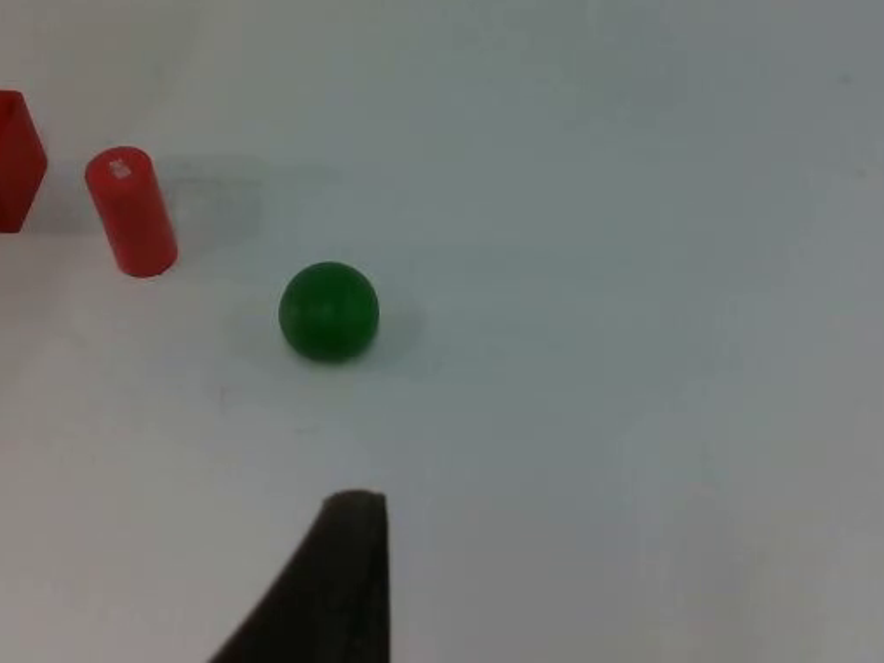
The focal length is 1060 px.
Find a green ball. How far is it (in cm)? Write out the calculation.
Location: (329, 305)
Opposite edges: (279, 312), (378, 312)
Span in the image = 378 − 279 = 99 px
True span ≈ 4.3 cm
Depth = focal length × true span ÷ span in the image = 1060 × 4.3 ÷ 99 = 46.0 cm
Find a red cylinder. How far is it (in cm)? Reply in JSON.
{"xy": [120, 180], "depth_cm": 46.1}
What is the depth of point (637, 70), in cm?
60.3
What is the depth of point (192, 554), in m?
0.41
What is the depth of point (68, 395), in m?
0.46
